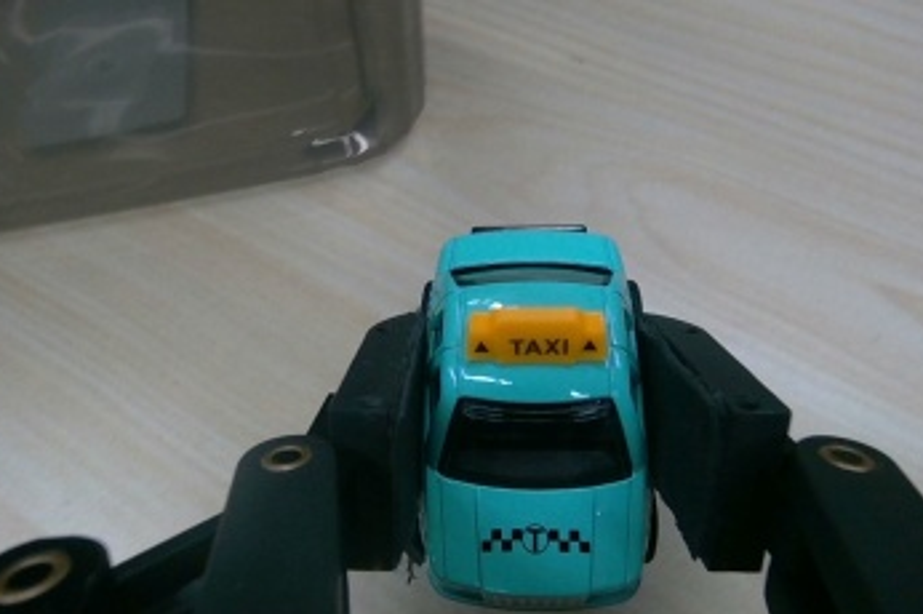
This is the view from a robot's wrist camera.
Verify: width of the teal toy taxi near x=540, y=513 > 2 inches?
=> No
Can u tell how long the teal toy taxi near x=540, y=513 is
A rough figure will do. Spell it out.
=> Two inches
